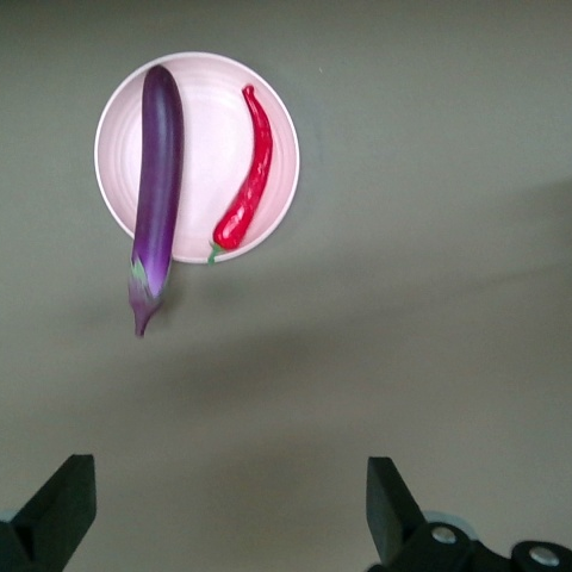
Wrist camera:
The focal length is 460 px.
From where the picture was taken, the pink plate is about 0.45m away.
In camera coordinates, the purple eggplant has a depth of 0.43m.
Physically, the purple eggplant is about 0.23m in length.
In reality, the purple eggplant is 0.04m wide.
